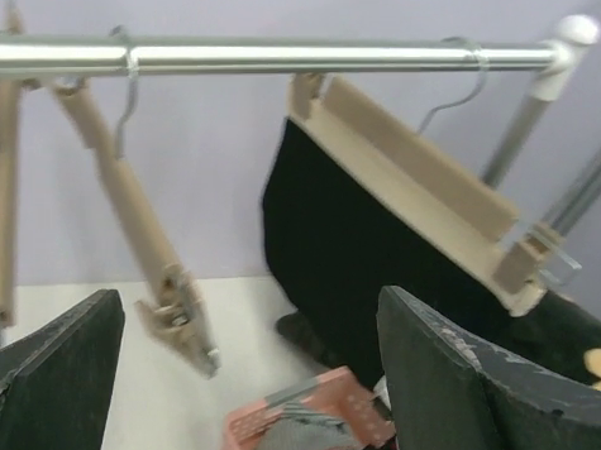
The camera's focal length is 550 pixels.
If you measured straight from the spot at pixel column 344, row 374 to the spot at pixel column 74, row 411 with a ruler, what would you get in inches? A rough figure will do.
26
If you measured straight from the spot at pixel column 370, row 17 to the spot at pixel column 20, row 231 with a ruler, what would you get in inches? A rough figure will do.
21
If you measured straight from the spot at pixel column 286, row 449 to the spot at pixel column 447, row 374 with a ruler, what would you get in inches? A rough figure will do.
24
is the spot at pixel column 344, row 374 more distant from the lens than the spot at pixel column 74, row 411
yes
